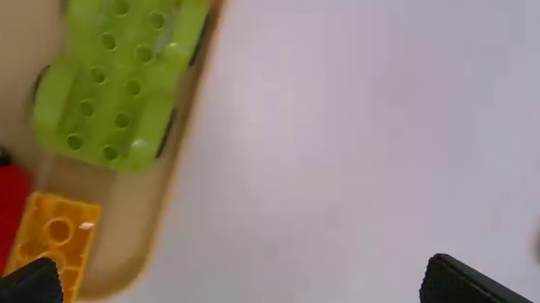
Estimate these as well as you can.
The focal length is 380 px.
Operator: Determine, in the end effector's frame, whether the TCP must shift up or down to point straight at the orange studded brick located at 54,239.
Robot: down
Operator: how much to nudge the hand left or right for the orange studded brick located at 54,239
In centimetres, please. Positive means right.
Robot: -8.8
